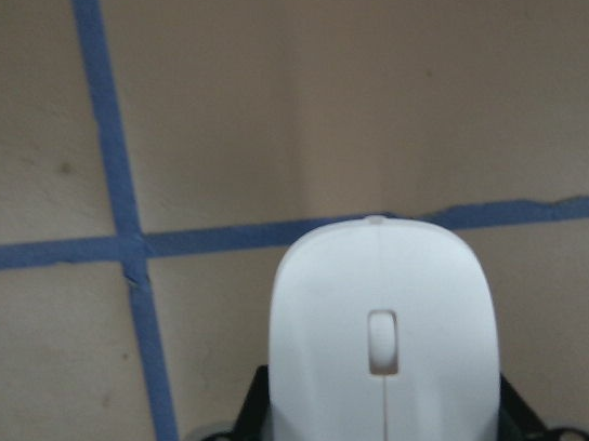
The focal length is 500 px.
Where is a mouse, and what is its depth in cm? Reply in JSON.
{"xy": [385, 362], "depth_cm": 12.6}
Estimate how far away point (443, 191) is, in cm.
19.3
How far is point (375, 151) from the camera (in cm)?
19.0
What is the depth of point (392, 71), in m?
0.18
